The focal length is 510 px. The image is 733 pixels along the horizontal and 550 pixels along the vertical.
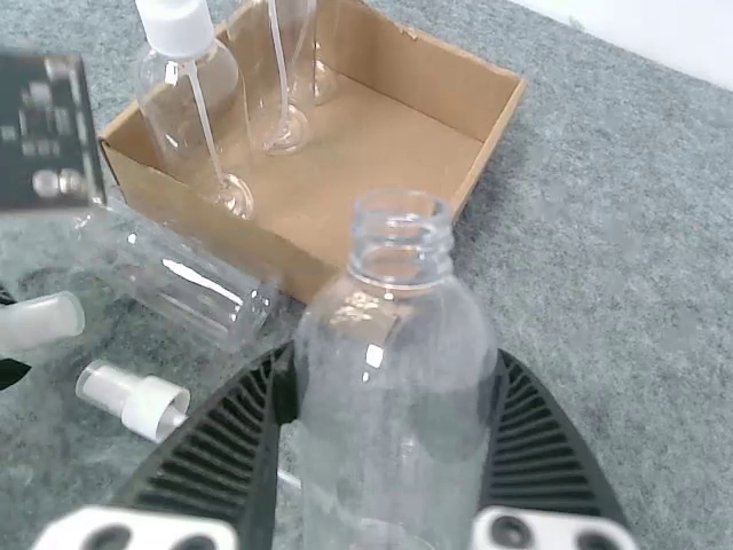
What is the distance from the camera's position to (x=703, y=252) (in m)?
0.315

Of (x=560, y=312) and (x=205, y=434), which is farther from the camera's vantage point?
(x=560, y=312)

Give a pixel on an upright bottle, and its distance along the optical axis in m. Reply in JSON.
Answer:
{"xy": [395, 345], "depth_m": 0.120}

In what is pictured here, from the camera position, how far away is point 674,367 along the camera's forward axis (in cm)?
27.3

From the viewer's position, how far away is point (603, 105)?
0.371 meters

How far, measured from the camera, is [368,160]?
1.025 ft

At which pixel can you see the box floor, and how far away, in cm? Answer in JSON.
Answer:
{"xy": [356, 160], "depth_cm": 31.1}

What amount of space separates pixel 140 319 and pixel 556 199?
0.245 metres

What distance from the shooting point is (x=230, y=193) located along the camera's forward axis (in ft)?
0.939

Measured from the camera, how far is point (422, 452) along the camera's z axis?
0.411ft

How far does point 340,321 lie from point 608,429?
7.32 inches

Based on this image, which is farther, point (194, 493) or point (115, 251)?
point (115, 251)

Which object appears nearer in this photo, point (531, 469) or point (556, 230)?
point (531, 469)

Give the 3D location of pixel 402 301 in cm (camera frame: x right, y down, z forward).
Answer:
(0.6, 0.6, 12.4)

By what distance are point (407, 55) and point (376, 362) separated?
246 millimetres

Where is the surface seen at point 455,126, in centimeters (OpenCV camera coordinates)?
(5.0, -9.6, 33.3)

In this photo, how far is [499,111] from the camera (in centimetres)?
30.9

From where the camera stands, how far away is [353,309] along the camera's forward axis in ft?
0.411

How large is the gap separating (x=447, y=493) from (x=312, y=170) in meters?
0.216
